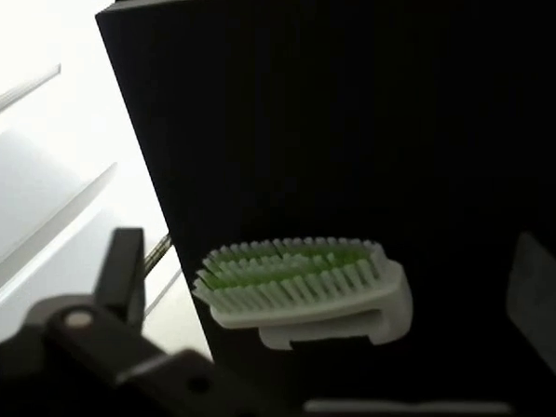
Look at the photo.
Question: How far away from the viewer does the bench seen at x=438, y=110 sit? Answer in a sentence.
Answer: As far as I can tell, the bench seen at x=438, y=110 is 27.8 cm from the camera.

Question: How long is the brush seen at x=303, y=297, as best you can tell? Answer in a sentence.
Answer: The estimate for the length of the brush seen at x=303, y=297 is 10.3 cm.

